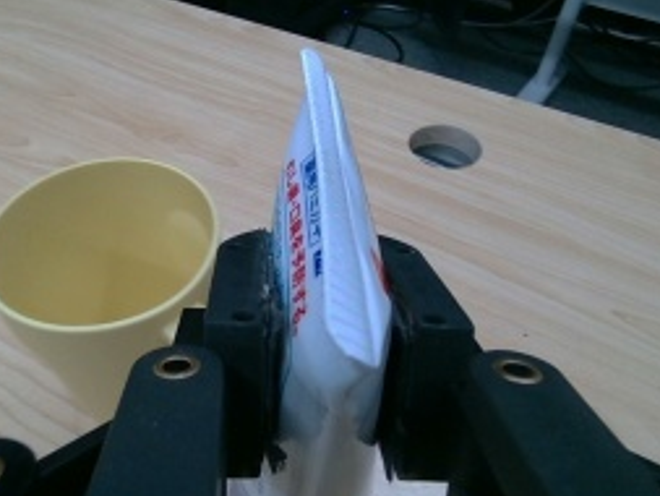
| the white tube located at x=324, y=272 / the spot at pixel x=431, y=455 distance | 30 millimeters |
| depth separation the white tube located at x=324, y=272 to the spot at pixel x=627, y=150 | 332 millimeters |
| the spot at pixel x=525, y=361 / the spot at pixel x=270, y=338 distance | 34 millimeters |
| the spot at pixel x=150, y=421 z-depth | 60 millimeters |
